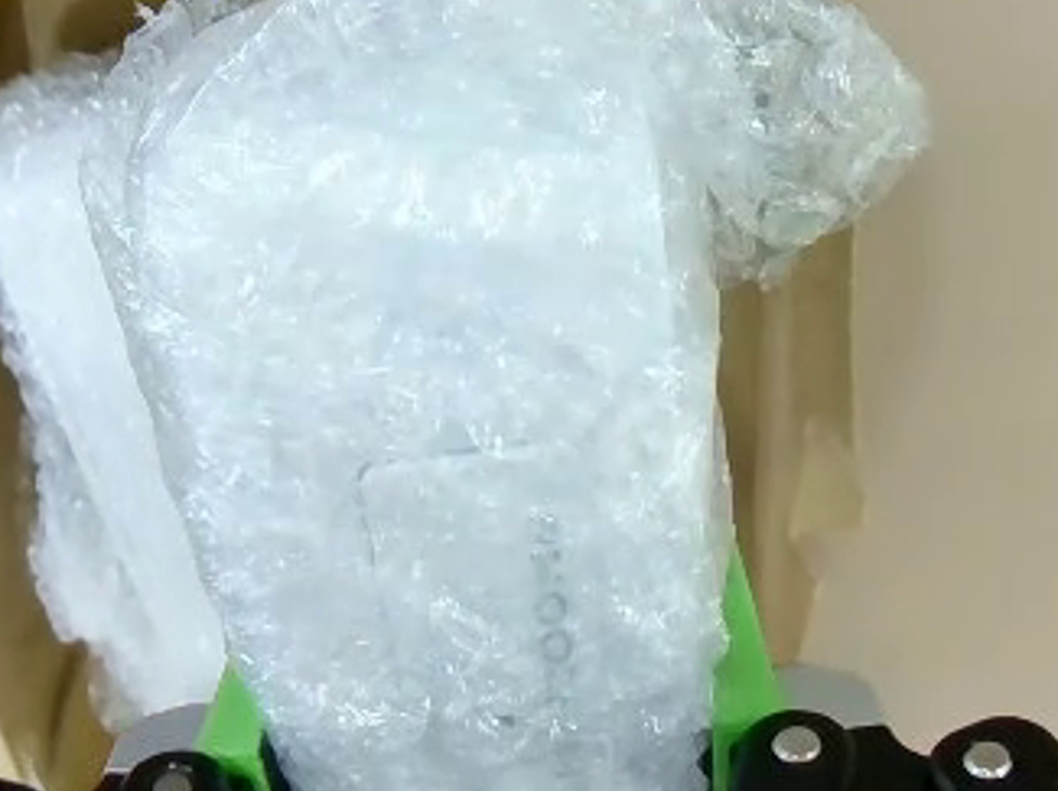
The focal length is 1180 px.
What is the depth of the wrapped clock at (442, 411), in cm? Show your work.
Physical size ≈ 5.9 cm
Edges: (121, 313), (728, 499)
Apparent size = sqrt((728 - 121)^2 + (499 - 313)^2) = 635 px
Distance = focal length * physical size / apparent size = 1180 * 5.9 / 635 = 11.0 cm
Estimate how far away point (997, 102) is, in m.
0.26
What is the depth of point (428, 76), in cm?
9.7
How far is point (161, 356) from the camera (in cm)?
10.3
